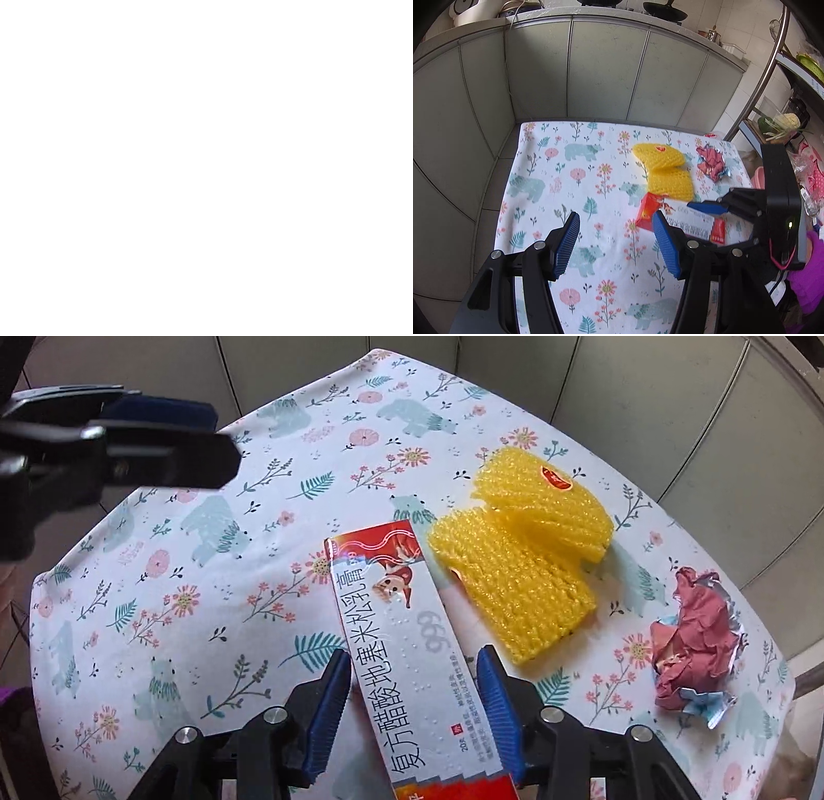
Operator: I need to know if the wrapper at (x=712, y=162) is closer than 40 centimeters to the camera. Reply YES or NO.
Robot: YES
Operator: the netting at (x=665, y=170) vs the box at (x=648, y=212), which is further away
Robot: the netting
Operator: How far into the scene is the point at (x=713, y=203), counting from the camera? Report lengths in cm.
Robot: roughly 18 centimeters
Operator: Does the point at (x=614, y=119) or the point at (x=523, y=178) sit farther from the camera?
Robot: the point at (x=614, y=119)
Operator: Does the point at (x=582, y=70) sit beyond the 30 centimeters mark from the camera? Reply YES or NO.
Robot: YES
